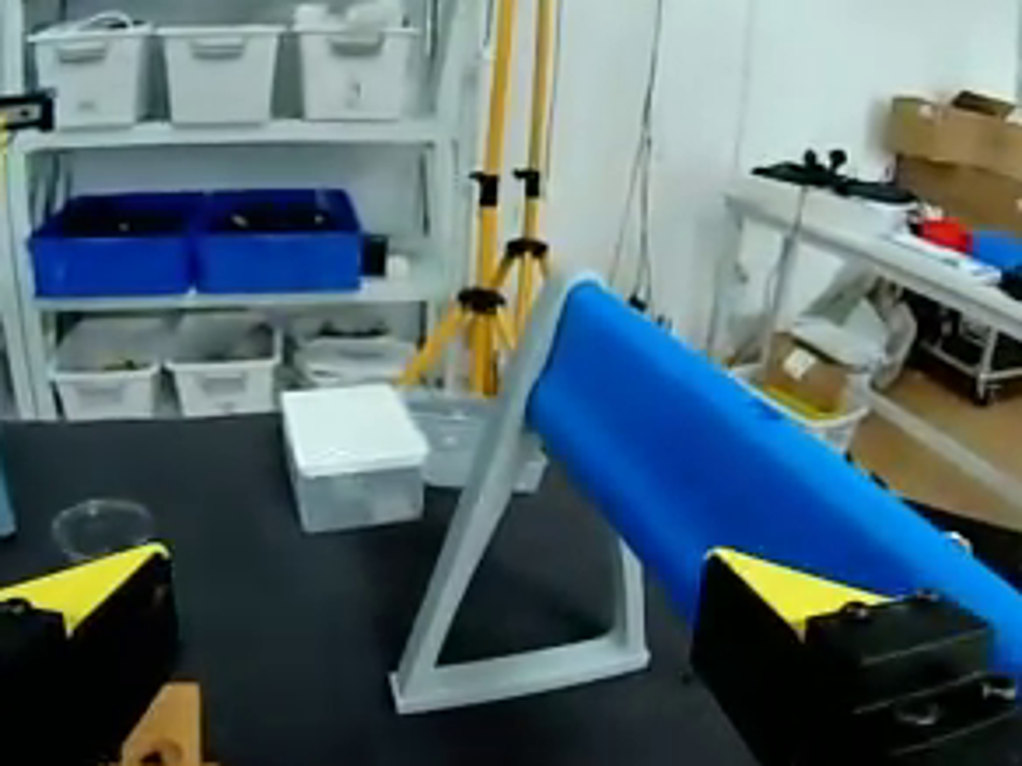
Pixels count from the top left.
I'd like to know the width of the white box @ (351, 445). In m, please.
I'd say 0.109 m.
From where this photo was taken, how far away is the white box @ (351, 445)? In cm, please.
That's 57.0 cm.
